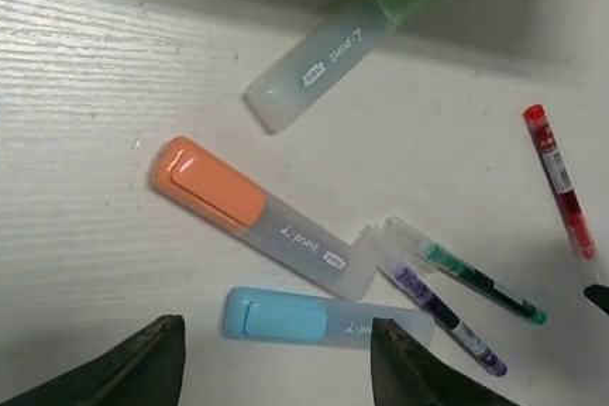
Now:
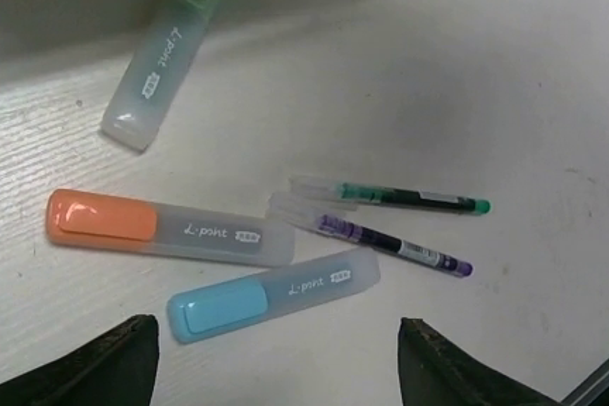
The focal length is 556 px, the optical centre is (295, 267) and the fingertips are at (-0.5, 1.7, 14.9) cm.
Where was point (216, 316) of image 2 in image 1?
[273, 325]
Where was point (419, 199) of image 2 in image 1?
[491, 288]
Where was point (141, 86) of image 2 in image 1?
[304, 71]
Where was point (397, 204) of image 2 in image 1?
[470, 284]
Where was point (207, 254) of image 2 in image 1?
[290, 261]
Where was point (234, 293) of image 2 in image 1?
[298, 310]
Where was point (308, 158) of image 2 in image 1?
[413, 206]
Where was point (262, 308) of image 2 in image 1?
[319, 334]
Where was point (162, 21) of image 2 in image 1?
[348, 16]
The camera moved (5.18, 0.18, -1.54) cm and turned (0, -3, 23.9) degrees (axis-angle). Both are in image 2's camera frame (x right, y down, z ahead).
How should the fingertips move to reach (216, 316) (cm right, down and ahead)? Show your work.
Match in image 1: (273, 325)
Lens distortion: small
With the camera's turn undone = (273, 325) rotated by (0, 3, -23.9) degrees = (327, 323)
Parallax in x = 327 - 216 = 111 px
Pixels from centre = 327 - 295 = 32 px
Depth = (focal length * move right - pixels from centre * move ahead) / parallax = (556 * 5.18 - 32 * (-1.54)) / 111 = (2880.08 - (-49.28)) / 111 = 2929.36 / 111 = 26.4 cm
Right of the camera = (x - centre x) * depth / focal length = (216 - 295) * 26.4 / 556 = -3.8 cm
Down from the camera = (y - centre y) * depth / focal length = (316 - 267) * 26.4 / 556 = 2.3 cm
Offset = (right, down, depth) - fingertips = (-3.8, 2.3, 26.4) - (-0.5, 1.7, 14.9) = (-3.3, 0.6, 11.5) cm
Would closing now pinch that exact spot? no
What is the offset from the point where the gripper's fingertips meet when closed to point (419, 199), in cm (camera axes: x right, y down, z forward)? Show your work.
Match in image 1: (491, 288)
Lens distortion: small
With the camera's turn undone = (491, 288) rotated by (0, 3, -23.9) degrees = (515, 200)
Parallax in x = 515 - 419 = 96 px
Pixels from centre = 515 - 295 = 220 px
Depth = (focal length * move right - pixels from centre * move ahead) / parallax = (556 * 5.18 - 220 * (-1.54)) / 96 = (2880.08 - (-338.8)) / 96 = 3218.88 / 96 = 33.5 cm
Right of the camera = (x - centre x) * depth / focal length = (419 - 295) * 33.5 / 556 = 7.5 cm
Down from the camera = (y - centre y) * depth / focal length = (199 - 267) * 33.5 / 556 = -4.1 cm
Offset = (right, down, depth) - fingertips = (7.5, -4.1, 33.5) - (-0.5, 1.7, 14.9) = (8.0, -5.8, 18.6) cm
Would closing now pinch that exact spot? no
